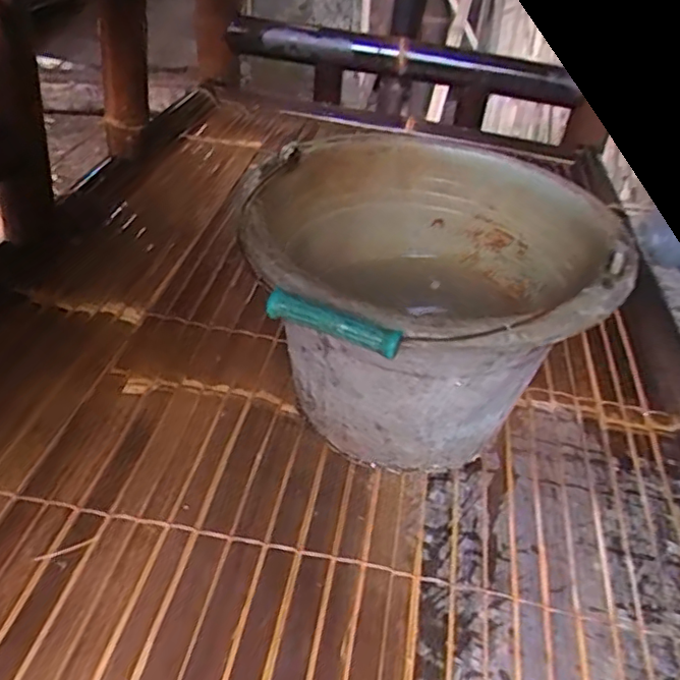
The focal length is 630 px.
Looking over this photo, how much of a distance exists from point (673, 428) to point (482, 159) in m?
0.300

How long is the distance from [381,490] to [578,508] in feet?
0.513

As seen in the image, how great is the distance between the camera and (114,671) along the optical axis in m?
0.378

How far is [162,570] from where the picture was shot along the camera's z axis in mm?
432

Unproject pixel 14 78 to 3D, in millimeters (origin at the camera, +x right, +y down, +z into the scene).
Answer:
(-321, -258, 620)

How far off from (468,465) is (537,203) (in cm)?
23.4

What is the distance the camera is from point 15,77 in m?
0.620

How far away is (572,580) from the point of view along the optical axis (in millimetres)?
450

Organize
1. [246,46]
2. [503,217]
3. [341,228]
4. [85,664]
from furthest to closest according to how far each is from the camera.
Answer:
1. [246,46]
2. [341,228]
3. [503,217]
4. [85,664]

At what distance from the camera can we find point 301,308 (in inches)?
13.49

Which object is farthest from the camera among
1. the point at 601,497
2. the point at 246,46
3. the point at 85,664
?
the point at 246,46

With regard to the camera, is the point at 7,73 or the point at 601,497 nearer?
the point at 601,497

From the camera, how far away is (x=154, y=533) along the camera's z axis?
1.485 feet

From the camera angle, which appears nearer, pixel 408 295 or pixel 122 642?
pixel 122 642

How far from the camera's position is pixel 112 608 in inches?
16.00

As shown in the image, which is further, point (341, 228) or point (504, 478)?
point (341, 228)

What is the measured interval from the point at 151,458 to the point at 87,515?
64mm

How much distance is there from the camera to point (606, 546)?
18.67 inches

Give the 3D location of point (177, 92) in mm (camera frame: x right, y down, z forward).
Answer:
(-578, -882, 2236)

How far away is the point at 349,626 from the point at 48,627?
18.9cm

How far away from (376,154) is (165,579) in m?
0.408

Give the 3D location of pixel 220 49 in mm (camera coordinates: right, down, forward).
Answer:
(-245, -594, 1285)

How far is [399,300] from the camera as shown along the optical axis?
60.3 centimetres
